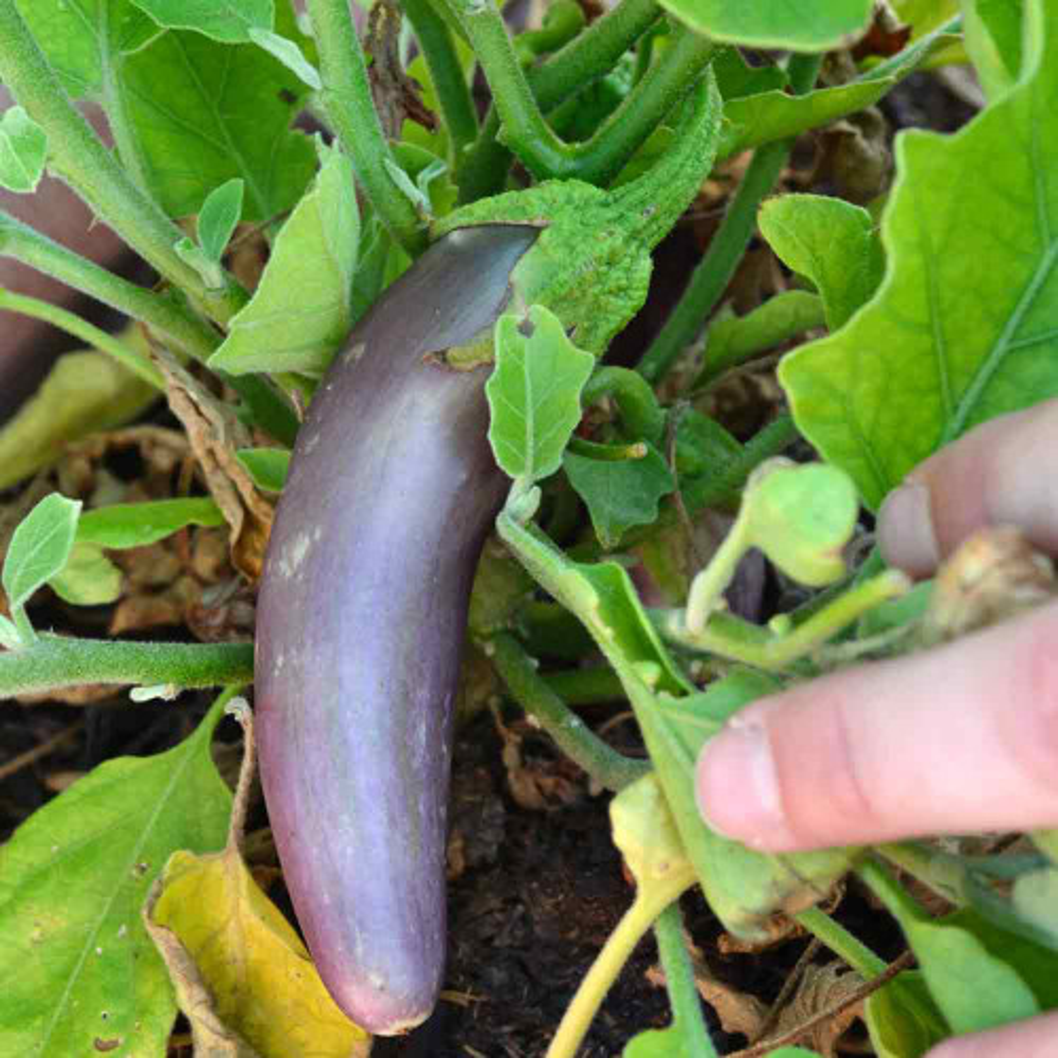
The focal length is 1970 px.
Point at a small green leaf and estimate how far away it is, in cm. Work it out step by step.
Pixel: (303, 284)
Endpoints: (265, 369), (350, 163)
Span in the image = √((350 - 265)² + (369 - 163)²) = 223 px
Actual span ≈ 3.5 cm
Depth = focal length × actual span / span in the image = 1970 × 3.5 / 223 = 30.9 cm
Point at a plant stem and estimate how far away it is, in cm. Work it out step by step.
Pixel: (724, 242)
Endpoints: (652, 381), (817, 56)
Span in the image = √((817 - 652)² + (381 - 56)²) = 364 px
Actual span ≈ 7.5 cm
Depth = focal length × actual span / span in the image = 1970 × 7.5 / 364 = 40.6 cm
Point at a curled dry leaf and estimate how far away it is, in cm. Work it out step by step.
Pixel: (221, 462)
Endpoints: (159, 348), (259, 576)
Span in the image = √((259 - 159)² + (576 - 348)²) = 249 px
Actual span ≈ 4.8 cm
Depth = focal length × actual span / span in the image = 1970 × 4.8 / 249 = 38.0 cm
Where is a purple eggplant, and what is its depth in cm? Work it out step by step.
Pixel: (377, 627)
Endpoints: (345, 1008), (441, 240)
Span in the image = √((441 - 345)² + (1008 - 240)²) = 774 px
Actual span ≈ 12.0 cm
Depth = focal length × actual span / span in the image = 1970 × 12.0 / 774 = 30.5 cm
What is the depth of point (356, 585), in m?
0.302
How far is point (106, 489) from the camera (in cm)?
45.1
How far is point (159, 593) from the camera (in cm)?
43.4
